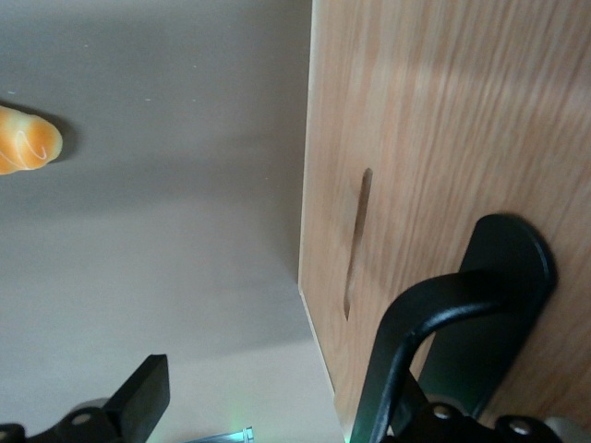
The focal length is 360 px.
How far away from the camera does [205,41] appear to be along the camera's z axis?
28.4 centimetres

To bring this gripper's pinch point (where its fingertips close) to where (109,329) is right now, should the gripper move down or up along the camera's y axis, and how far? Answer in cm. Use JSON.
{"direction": "down", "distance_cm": 7.1}

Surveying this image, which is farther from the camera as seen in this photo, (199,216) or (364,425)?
(199,216)

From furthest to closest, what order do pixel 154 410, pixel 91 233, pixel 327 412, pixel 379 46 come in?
pixel 327 412, pixel 91 233, pixel 379 46, pixel 154 410

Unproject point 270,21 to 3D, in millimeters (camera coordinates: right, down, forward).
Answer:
(-23, -165, 286)

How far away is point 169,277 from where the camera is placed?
40.2cm

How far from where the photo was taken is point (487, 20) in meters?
0.115

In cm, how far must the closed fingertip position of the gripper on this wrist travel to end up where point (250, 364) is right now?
38.7

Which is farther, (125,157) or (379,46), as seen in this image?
(125,157)

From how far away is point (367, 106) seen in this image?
209 millimetres

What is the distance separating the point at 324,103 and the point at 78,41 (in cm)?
19.1

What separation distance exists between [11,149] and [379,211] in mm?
275

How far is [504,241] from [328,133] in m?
0.194

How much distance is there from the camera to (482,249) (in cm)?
12.1

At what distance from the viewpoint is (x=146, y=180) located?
1.099 feet

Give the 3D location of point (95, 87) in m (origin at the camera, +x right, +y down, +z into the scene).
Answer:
(-0.162, -0.112, 0.285)

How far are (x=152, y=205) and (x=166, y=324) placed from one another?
169mm

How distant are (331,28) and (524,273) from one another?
0.729 ft

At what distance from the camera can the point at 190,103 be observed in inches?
12.07

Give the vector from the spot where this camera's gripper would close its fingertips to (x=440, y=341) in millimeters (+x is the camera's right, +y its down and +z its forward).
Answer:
(71, -5, -17)

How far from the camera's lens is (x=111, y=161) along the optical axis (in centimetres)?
31.9

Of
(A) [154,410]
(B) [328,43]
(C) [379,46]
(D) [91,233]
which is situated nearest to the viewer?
(A) [154,410]

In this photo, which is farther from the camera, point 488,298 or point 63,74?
point 63,74

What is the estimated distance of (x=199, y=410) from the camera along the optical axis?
21.82 inches

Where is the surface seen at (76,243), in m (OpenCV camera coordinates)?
(-0.222, 0.016, 0.355)

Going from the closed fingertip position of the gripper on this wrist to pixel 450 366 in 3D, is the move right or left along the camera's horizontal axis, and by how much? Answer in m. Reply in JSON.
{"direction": "right", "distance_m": 0.073}

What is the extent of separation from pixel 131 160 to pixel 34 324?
23.7 centimetres
